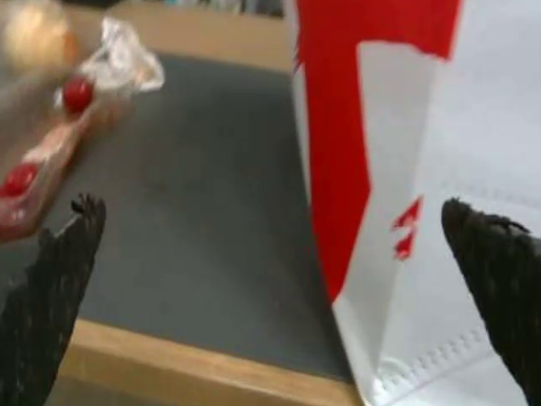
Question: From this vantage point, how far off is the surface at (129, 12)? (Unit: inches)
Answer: The depth is 28.0 in.

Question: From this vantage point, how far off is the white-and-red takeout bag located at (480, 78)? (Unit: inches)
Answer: The depth is 6.1 in.

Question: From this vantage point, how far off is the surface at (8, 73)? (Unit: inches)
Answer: The depth is 17.3 in.

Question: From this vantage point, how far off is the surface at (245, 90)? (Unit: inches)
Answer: The depth is 20.2 in.

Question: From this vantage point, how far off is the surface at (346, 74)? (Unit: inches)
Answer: The depth is 7.4 in.

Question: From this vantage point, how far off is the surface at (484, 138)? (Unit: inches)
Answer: The depth is 6.3 in.

